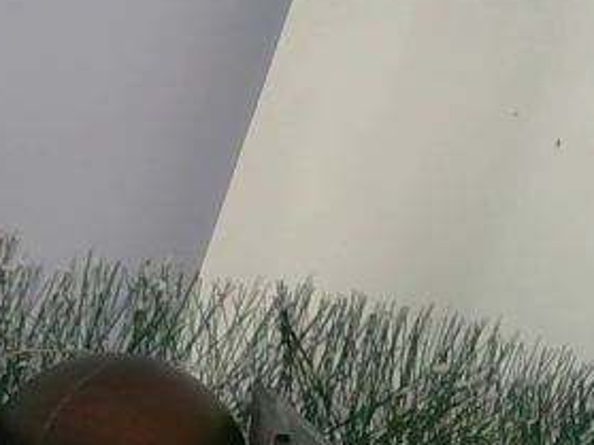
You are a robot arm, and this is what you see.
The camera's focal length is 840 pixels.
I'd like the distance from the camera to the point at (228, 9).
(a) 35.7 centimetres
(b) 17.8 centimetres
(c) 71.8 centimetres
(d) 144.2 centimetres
c
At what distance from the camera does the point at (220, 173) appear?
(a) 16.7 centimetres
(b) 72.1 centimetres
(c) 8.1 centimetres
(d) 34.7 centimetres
b
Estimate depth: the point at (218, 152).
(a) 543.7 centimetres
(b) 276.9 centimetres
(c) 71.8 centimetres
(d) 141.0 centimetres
c
